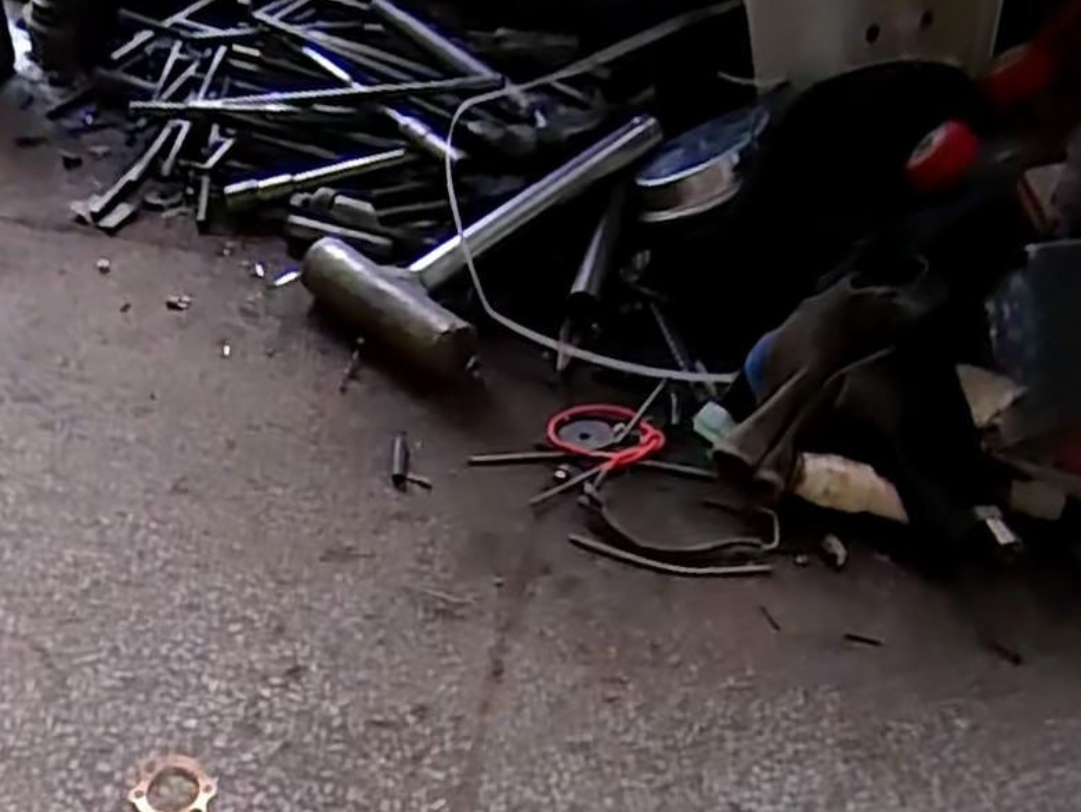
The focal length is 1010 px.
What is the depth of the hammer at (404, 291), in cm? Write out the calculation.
Opposite edges: (301, 276), (662, 137)
True size across the view ≈ 29.9 cm
Apparent size = √((662 - 301)² + (276 - 137)²) = 387 px
Depth = focal length × true size / apparent size = 1010 × 29.9 / 387 = 78.0 cm
